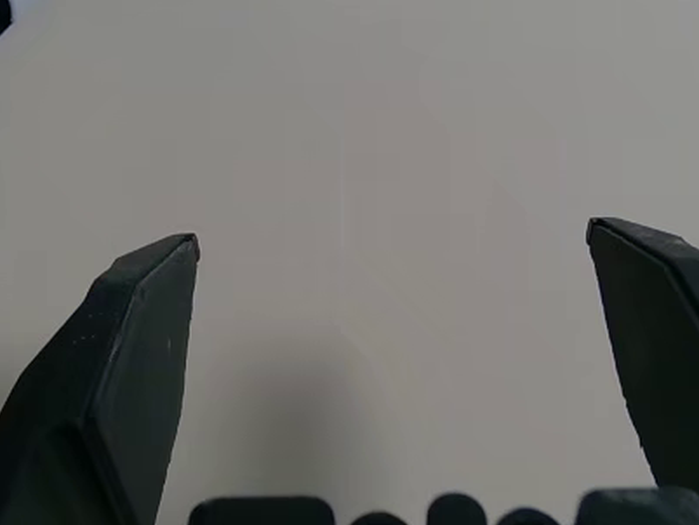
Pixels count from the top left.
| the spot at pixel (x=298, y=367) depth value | 20.5cm. |
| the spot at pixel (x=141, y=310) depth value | 9.6cm. |
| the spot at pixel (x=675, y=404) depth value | 9.1cm. |
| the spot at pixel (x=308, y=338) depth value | 21.3cm. |
